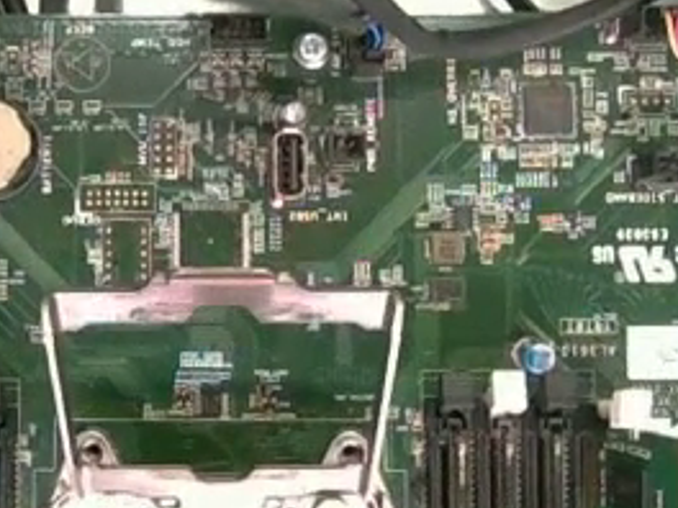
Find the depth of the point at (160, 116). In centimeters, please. 22.1 centimeters
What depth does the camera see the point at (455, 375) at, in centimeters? 20.7 centimeters
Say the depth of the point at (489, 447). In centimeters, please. 22.2 centimeters
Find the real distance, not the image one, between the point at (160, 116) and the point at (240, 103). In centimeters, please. 1.8 centimeters
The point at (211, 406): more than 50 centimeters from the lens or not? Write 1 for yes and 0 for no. 0
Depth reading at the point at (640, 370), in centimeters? 23.1 centimeters
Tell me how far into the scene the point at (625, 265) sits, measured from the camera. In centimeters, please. 23.2 centimeters
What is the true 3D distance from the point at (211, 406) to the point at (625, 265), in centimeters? 9.5 centimeters
